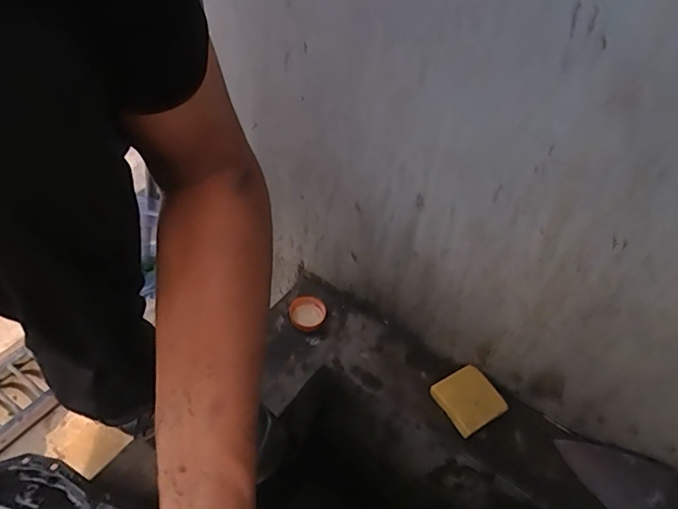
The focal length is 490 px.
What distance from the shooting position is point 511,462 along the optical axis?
2.038ft

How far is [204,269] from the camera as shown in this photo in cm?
32.7

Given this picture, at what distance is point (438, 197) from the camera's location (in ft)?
1.836

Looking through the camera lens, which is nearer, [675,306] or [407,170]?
[675,306]

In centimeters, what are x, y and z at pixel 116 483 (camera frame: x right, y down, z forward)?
(-25.2, 25.9, 55.5)

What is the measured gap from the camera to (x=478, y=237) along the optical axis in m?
0.554

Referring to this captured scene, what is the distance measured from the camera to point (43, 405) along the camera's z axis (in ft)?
3.755

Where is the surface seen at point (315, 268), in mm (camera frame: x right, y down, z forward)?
(-37, 23, 782)

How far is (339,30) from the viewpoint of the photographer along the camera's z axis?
1.697ft

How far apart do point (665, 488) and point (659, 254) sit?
0.298 m

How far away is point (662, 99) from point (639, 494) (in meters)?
0.442

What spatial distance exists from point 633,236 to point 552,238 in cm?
7.2

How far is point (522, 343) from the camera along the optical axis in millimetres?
596

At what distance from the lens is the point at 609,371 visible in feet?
1.797

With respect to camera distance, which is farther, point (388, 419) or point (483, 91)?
point (388, 419)

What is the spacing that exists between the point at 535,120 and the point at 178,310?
0.345 meters

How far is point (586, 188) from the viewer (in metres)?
0.444

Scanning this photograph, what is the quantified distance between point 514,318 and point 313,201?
1.013ft

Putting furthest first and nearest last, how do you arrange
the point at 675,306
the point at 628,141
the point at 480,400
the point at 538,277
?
1. the point at 480,400
2. the point at 538,277
3. the point at 675,306
4. the point at 628,141

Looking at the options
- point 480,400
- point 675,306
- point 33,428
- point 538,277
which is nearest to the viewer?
point 675,306

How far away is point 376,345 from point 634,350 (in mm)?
331

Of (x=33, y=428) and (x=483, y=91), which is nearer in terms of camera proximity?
(x=483, y=91)

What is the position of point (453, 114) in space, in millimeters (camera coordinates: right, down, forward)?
(115, -140, 493)
